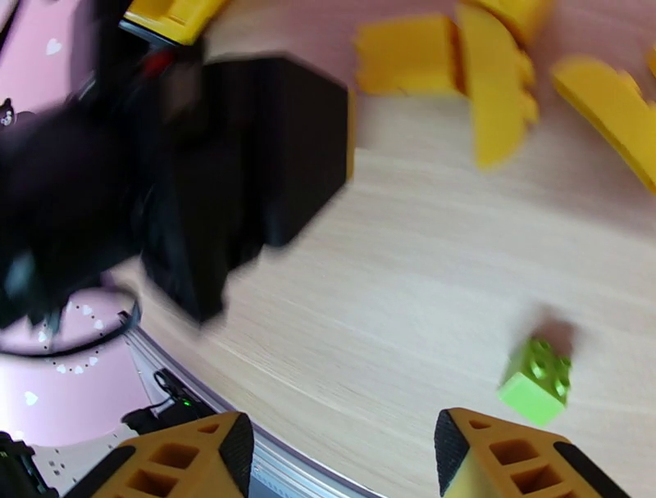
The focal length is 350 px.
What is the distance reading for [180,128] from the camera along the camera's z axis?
61 millimetres

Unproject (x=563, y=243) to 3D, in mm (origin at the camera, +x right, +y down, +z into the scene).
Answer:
(99, -6, 128)

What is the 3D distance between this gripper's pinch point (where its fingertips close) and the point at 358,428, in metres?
0.18

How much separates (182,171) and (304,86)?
0.04 m

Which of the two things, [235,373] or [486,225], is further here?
[235,373]

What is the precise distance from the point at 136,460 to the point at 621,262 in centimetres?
18.4

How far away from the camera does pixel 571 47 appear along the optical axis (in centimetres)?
9.5

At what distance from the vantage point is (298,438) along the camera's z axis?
0.31m

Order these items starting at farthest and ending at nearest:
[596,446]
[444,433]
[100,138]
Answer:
[596,446] → [444,433] → [100,138]

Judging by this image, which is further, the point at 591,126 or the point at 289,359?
the point at 289,359

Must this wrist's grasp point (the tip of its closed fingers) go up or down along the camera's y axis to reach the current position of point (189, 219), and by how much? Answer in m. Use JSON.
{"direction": "up", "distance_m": 0.057}

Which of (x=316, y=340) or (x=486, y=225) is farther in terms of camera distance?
(x=316, y=340)

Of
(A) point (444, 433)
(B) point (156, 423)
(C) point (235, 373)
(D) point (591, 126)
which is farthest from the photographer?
(B) point (156, 423)

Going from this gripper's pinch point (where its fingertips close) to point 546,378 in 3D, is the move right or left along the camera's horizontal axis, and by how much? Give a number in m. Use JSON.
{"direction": "right", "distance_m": 0.089}

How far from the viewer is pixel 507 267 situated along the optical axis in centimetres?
14.7

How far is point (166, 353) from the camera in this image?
0.47m

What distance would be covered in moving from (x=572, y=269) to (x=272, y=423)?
12.51 inches

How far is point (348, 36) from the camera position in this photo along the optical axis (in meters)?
0.15

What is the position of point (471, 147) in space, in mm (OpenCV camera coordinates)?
(58, -49, 140)

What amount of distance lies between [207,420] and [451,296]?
13.1cm

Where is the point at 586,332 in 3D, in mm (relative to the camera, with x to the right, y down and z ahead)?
(119, 36, 130)

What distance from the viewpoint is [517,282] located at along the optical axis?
0.15 meters

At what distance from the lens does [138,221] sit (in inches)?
2.91

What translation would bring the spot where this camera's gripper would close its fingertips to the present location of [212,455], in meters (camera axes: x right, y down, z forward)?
(-0.031, -0.005, -0.026)

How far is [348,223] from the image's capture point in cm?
19.3

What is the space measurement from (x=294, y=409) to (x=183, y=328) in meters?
0.18

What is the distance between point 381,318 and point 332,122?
0.13m
